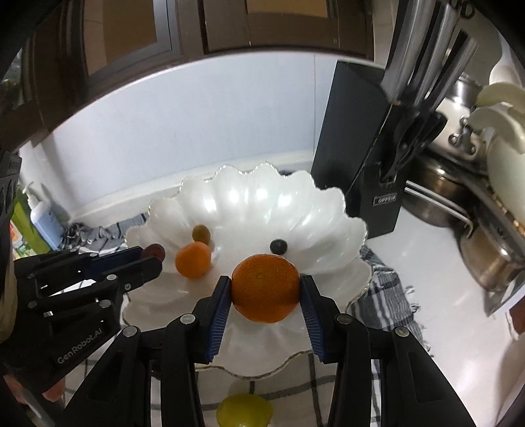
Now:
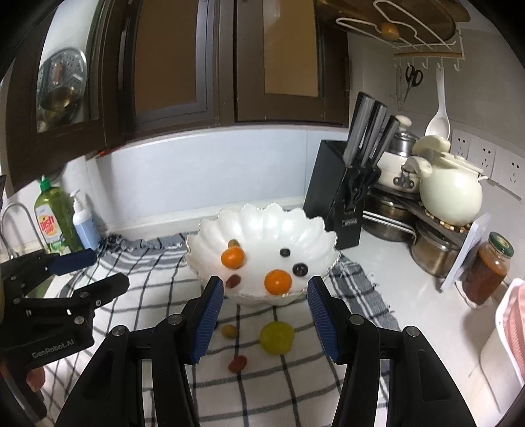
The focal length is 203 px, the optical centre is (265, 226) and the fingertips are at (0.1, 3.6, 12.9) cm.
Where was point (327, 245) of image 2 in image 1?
[349, 241]
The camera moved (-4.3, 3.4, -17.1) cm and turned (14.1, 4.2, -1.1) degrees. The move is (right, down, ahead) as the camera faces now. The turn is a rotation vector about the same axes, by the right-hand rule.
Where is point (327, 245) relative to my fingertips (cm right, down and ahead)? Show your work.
Same point in image 1: (349, 241)
Lens distortion: small
Corrected for the turn = (349, 241) rotated by (-14.1, -4.2, 1.1) degrees = (335, 294)
Shift in y = 294 - 245 = 49 px
Pixels from centre = 294 - 226 = 68 px
Depth = (focal length * move down - pixels from centre * move ahead) / shift = (203 * 3.4 - 68 * (-17.1)) / 49 = (690.2 - (-1162.8)) / 49 = 1853 / 49 = 37.8 cm
Right of the camera ~ 11.9 cm
Down from the camera ~ 3.7 cm
Offset = (right, down, depth) - fingertips = (11.9, 3.7, 37.8) - (0.1, 3.6, 12.9) = (11.8, 0.1, 24.9) cm
Between the fingers? no
